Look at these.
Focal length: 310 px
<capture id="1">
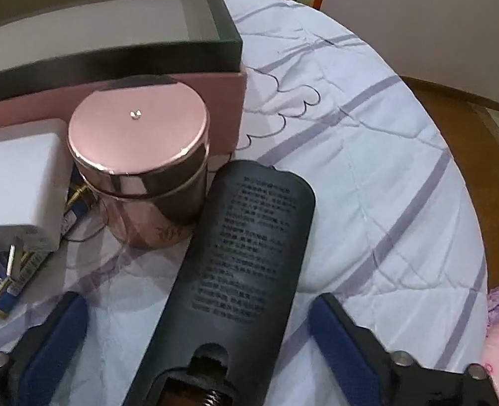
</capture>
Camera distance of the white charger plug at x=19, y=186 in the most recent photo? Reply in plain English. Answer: That's 8.1 cm.
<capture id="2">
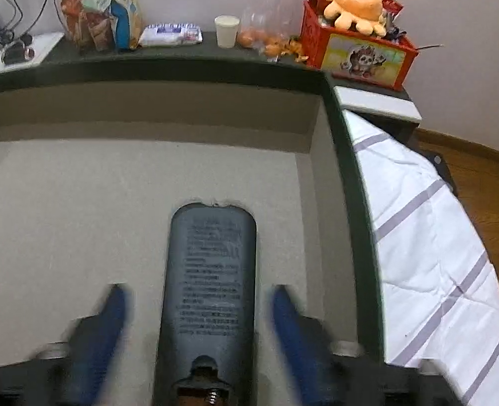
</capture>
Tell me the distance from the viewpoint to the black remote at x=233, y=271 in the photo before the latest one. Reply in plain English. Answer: Around 9.7 cm.
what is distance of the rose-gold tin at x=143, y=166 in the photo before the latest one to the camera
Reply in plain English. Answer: Depth: 7.5 cm.
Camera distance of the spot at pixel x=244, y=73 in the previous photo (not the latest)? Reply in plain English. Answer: Close to 10.7 cm.
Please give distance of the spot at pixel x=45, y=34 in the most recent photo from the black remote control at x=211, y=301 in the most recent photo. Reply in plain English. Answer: About 113.2 cm apart.
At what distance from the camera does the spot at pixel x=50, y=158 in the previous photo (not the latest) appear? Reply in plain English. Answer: 9.0 cm from the camera.
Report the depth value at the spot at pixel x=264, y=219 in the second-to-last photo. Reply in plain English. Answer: Roughly 11.0 cm.
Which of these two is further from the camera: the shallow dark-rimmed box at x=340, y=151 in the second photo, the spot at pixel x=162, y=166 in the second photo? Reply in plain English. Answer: The spot at pixel x=162, y=166 in the second photo, it's more distant.
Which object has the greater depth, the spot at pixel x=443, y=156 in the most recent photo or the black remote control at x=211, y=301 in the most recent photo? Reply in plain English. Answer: My answer is the spot at pixel x=443, y=156 in the most recent photo.
